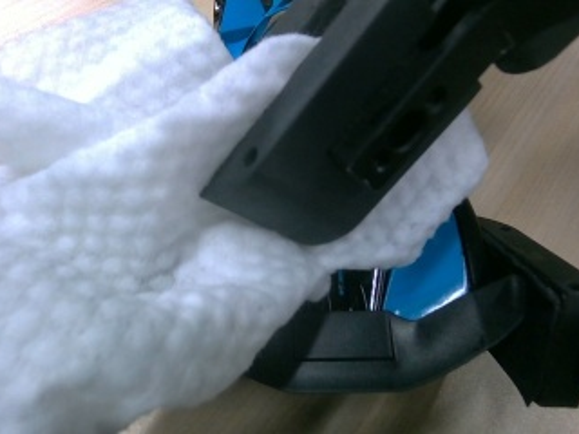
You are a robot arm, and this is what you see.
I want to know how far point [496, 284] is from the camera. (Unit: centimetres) Looks like 6.9 centimetres.
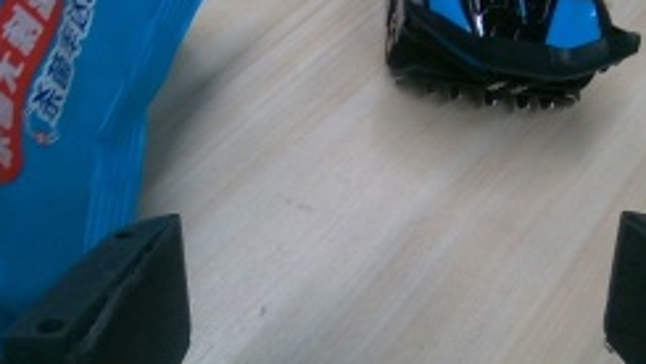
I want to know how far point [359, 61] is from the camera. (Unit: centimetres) Looks like 19.0 centimetres.
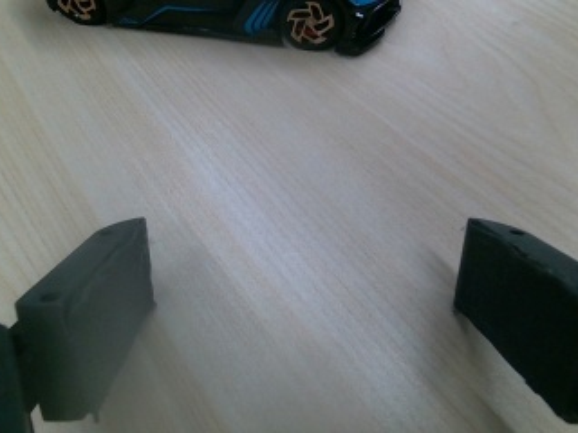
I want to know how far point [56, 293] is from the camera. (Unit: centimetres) Looks like 5.9 centimetres.
